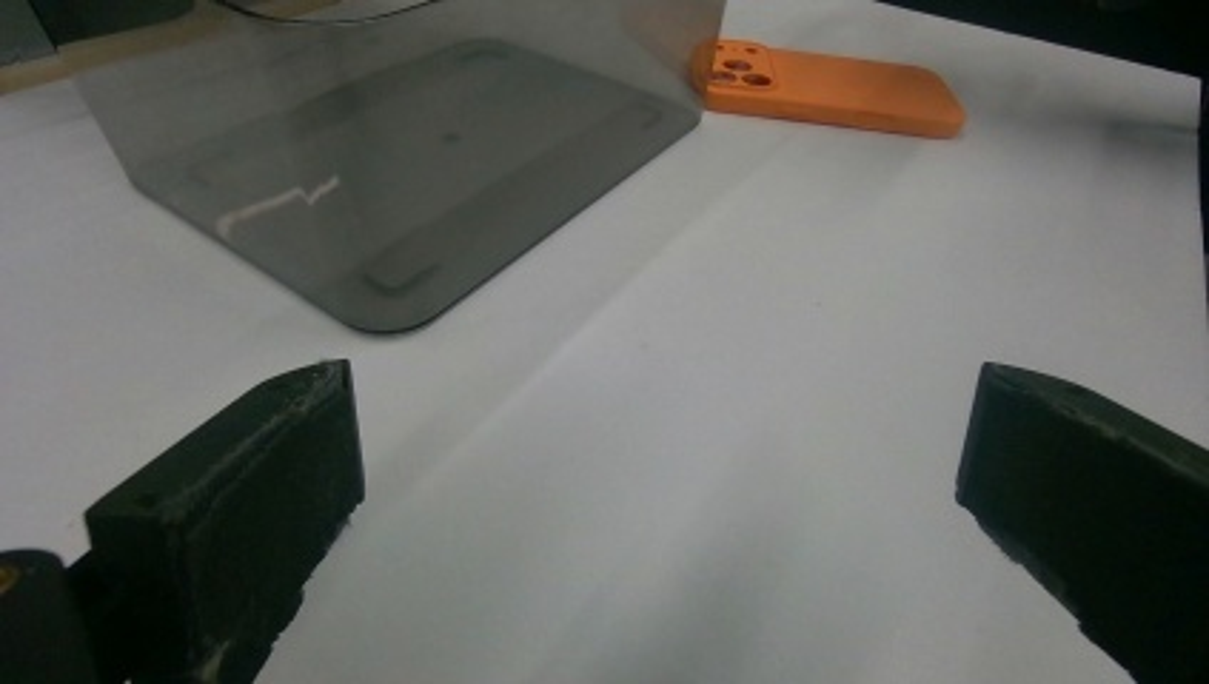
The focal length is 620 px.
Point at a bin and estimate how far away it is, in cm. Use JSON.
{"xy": [374, 138], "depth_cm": 15.8}
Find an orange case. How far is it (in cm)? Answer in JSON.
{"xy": [782, 84], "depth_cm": 34.7}
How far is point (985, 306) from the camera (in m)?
0.245
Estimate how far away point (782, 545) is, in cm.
16.8
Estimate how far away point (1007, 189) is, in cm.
30.9
